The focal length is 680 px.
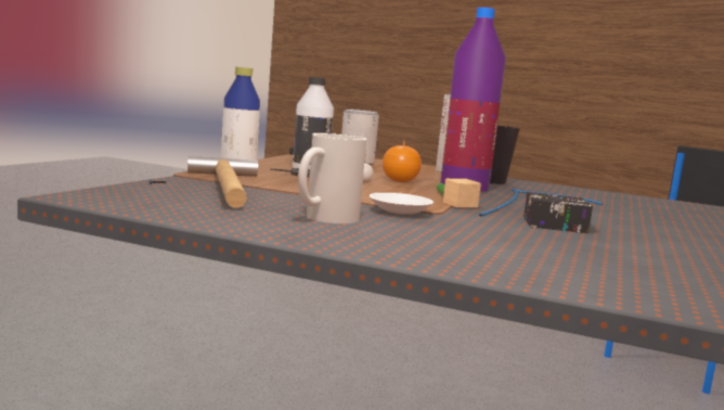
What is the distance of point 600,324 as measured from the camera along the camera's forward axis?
56.9 cm

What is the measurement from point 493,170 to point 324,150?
58.3cm

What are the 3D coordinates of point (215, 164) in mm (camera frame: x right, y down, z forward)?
(-234, -65, 1080)

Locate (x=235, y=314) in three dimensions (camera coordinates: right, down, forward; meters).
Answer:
(-0.522, 0.450, 2.787)

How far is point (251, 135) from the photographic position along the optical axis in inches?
45.53

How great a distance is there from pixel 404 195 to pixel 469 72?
31.1 centimetres

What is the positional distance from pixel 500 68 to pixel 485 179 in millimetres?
190

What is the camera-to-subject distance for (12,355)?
7.257 feet

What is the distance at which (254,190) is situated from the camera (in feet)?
3.253

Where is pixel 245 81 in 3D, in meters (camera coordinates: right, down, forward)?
(-0.197, -0.208, 1.146)

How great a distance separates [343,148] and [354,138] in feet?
0.191

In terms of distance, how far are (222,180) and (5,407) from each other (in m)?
1.392

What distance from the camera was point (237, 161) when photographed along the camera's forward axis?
1094 millimetres

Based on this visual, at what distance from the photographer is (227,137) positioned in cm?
115.2

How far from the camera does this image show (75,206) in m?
0.769

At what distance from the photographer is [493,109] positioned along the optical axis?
1.162 metres

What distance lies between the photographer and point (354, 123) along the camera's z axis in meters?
1.389

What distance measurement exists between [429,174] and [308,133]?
0.294 metres
